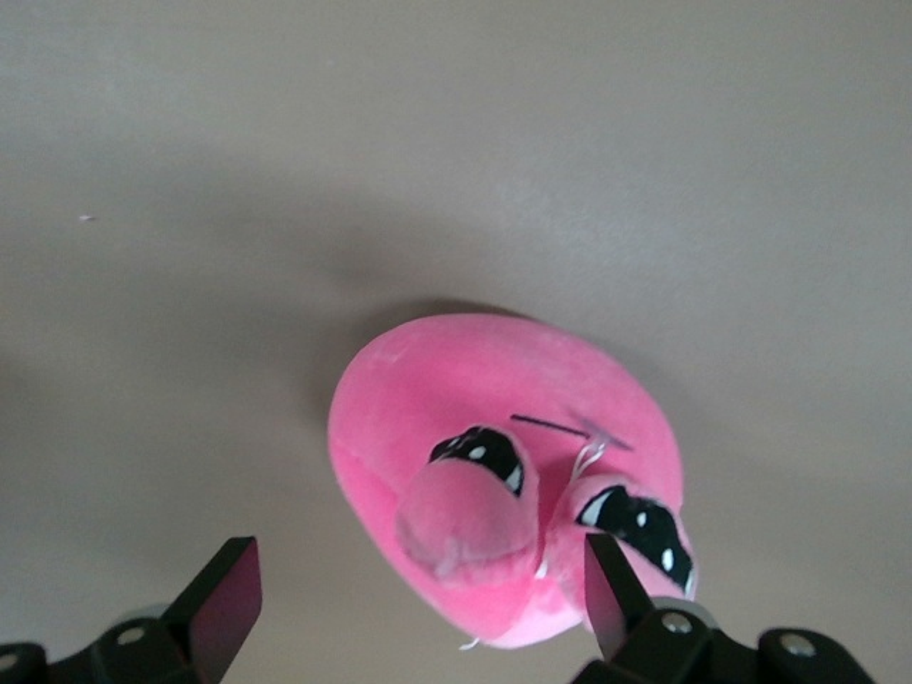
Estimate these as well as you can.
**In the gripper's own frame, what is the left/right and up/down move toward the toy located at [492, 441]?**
0.022 m right, 0.023 m up

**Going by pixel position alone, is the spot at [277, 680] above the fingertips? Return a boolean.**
False

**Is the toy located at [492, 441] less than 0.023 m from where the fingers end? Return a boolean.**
False

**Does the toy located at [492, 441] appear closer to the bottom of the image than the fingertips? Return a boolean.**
False

